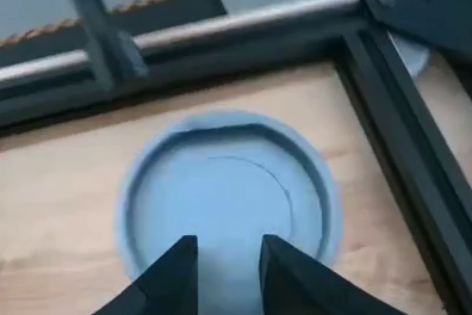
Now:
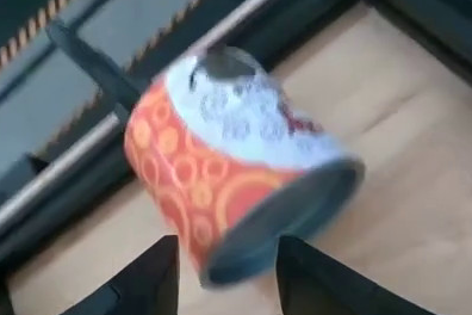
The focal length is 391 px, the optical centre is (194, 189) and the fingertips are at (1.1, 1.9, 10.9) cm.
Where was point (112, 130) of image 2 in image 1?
[73, 65]
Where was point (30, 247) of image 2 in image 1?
out of view
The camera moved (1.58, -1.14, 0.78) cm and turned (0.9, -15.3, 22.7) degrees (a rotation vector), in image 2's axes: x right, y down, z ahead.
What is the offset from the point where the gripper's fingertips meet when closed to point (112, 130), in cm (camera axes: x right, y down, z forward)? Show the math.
Same point in image 1: (73, 65)
Lens distortion: small
Without the rotation = (73, 65) rotated by (-0.9, 15.3, -22.7) degrees = (144, 112)
Shift in x = 144 − 112 = 32 px
Pixels from centre = 144 − 194 = -50 px
Depth = (focal length × move right − pixels from centre × move ahead) / shift = (391 × 1.58 − (-50) × 0.78) / 32 = (617.78 − (-39)) / 32 = 656.78 / 32 = 20.5 cm
Right of the camera = (x − centre x) × depth / focal length = (112 − 194) × 20.5 / 391 = -4.3 cm
Down from the camera = (y − centre y) × depth / focal length = (130 − 189) × 20.5 / 391 = -3.1 cm
Offset = (right, down, depth) − fingertips = (-4.3, -3.1, 20.5) − (1.1, 1.9, 10.9) = (-5.4, -5.0, 9.6) cm
Would closing now pinch that exact spot? no
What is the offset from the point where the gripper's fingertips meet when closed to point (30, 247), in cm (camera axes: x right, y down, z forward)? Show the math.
Same point in image 1: out of view, so can't triangulate
Estimated depth ≈ 21.8 cm
Right of the camera = (x − centre x) × depth / focal length = (30 − 194) × 21.8 / 391 = -9.1 cm
Down from the camera = (y − centre y) × depth / focal length = (247 − 189) × 21.8 / 391 = 3.2 cm
Offset = (right, down, depth) − fingertips = (-9.1, 3.2, 21.8) − (1.1, 1.9, 10.9) = (-10.2, 1.3, 10.9) cm
Would closing now pinch that exact spot? no
